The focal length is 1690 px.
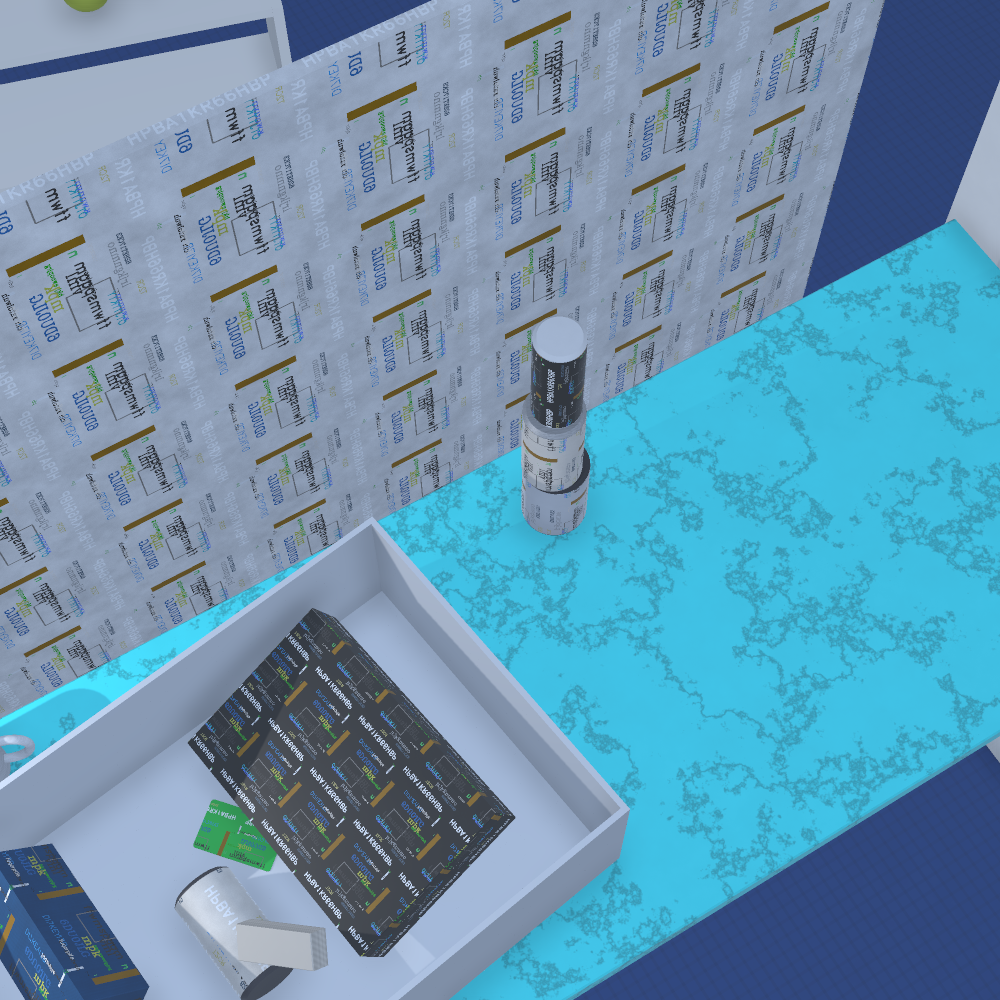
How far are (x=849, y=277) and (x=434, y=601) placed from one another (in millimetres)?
721

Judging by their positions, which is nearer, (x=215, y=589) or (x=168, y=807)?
(x=168, y=807)

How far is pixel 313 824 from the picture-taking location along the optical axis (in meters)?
1.674

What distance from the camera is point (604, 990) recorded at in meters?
2.583

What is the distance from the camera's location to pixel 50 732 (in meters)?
1.808

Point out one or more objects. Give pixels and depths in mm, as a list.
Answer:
- can (216, 929): 1646 mm
- box (349, 783): 1672 mm

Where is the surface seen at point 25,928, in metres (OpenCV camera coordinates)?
(-0.442, 0.399, 1.575)

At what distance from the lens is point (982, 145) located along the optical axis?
6.523 ft

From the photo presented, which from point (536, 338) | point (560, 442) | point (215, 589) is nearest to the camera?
point (536, 338)

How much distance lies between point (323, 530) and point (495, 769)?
0.697m

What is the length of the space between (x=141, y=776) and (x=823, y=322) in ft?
3.139

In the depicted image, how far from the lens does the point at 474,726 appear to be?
1807 mm

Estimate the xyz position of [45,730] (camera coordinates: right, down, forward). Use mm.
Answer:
(-487, 247, 1809)

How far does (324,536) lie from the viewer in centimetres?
240.8

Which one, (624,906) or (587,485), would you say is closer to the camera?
(624,906)

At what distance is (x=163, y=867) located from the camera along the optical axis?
5.702 feet

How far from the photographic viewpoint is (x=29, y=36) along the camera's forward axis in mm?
2177

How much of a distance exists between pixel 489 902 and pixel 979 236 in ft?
3.334
